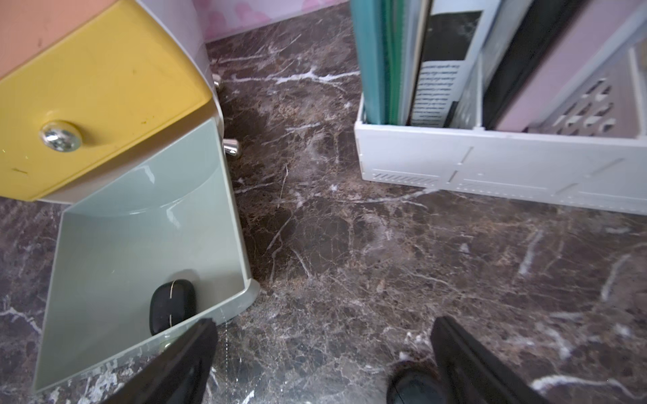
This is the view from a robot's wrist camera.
Q: how far do the fingers have to go forward to get to the file rack located at <489, 167>
A: 108 millimetres
Q: can u tell if the file rack located at <489, 167> is left or right of gripper
A: Right
Q: Would the jaws have to travel up or down in the wrist-cam image to be aimed directly at the file rack located at <489, 167>?
A: Up
